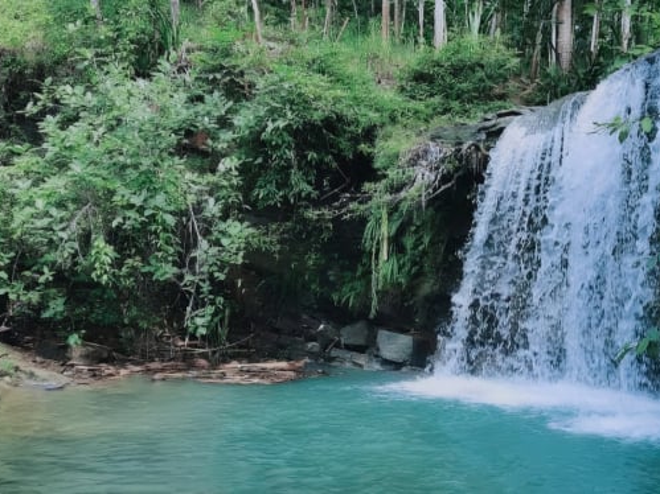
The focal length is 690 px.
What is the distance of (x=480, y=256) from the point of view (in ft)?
32.2

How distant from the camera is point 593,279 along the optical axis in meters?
8.48

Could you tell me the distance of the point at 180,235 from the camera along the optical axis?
34.5 feet

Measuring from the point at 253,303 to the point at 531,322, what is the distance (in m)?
4.42

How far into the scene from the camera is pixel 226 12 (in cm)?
1520

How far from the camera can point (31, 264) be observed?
31.4 feet

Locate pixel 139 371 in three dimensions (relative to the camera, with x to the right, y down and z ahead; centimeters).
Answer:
(-250, 164, 922)

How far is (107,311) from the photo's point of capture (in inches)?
389

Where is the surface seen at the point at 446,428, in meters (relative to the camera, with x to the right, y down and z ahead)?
(1.06, 1.65, 6.22)

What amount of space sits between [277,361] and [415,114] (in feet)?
15.0

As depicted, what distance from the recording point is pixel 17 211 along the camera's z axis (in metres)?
8.88

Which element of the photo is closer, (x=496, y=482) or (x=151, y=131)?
(x=496, y=482)

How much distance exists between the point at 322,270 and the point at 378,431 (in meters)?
5.02

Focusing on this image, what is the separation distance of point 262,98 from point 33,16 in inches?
214

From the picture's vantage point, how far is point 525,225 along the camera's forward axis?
9.45m

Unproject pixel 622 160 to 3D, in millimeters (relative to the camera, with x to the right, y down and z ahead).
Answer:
(3723, -1104, 8609)

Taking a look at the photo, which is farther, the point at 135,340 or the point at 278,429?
the point at 135,340

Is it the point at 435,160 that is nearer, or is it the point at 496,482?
the point at 496,482

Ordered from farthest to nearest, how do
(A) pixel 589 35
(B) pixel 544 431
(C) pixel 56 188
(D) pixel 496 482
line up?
(A) pixel 589 35 > (C) pixel 56 188 > (B) pixel 544 431 > (D) pixel 496 482

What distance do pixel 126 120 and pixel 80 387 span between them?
11.9 ft

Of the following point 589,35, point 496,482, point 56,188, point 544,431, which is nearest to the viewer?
point 496,482

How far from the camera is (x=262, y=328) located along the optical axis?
11.1 metres

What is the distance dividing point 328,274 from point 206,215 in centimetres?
221
